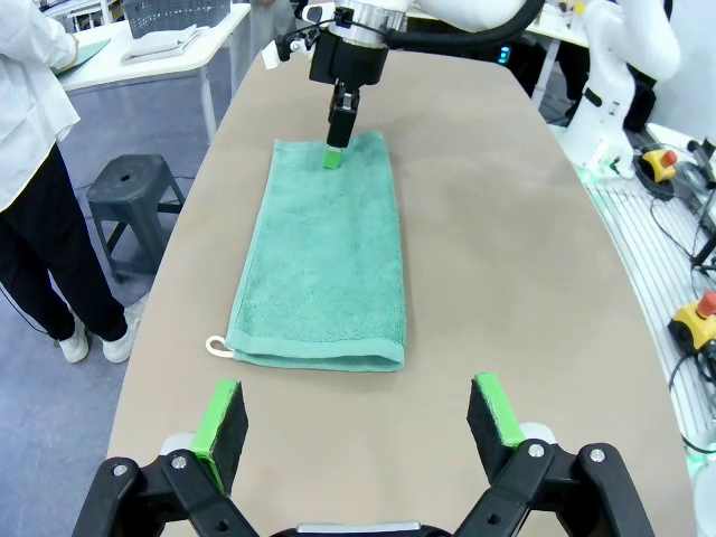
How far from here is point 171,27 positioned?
3.120ft

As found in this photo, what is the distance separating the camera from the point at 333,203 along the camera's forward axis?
0.51 meters

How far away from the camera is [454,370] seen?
0.38m

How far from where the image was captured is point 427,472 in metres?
0.32

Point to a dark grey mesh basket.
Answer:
(168, 12)

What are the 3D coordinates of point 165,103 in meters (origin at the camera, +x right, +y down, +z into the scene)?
(-1.303, -1.169, 2.370)

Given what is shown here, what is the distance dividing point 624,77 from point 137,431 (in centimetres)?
101.9

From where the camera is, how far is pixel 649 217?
0.77 meters

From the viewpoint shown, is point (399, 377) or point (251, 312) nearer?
point (399, 377)

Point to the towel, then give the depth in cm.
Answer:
[326,258], 45.3 cm

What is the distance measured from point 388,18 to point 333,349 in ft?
1.24

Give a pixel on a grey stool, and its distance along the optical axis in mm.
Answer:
[130,189], 1204 mm

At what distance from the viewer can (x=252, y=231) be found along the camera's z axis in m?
0.48

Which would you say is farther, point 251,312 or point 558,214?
point 558,214

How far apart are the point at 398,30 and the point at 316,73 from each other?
115 mm

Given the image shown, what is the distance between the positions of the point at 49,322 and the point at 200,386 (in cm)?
111.9

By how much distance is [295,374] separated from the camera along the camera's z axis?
1.208 ft

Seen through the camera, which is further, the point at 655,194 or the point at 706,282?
the point at 655,194

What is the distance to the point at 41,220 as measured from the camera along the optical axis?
720 mm

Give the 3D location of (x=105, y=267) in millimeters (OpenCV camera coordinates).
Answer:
(-1069, -33, 1498)
